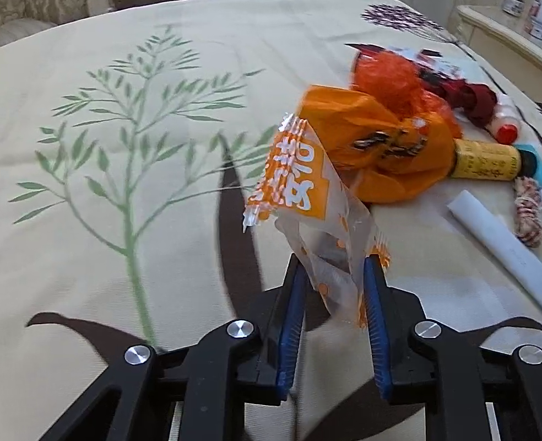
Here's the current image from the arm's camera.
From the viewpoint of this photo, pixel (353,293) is 11.3 cm away.
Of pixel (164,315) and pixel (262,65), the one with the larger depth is pixel (262,65).
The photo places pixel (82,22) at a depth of 34.8 cm.
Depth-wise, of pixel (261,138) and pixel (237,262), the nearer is pixel (237,262).
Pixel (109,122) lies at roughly 21.4 cm from the camera.
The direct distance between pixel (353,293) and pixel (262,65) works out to 21.5 cm.
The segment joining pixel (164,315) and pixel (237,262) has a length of 4.1 cm.
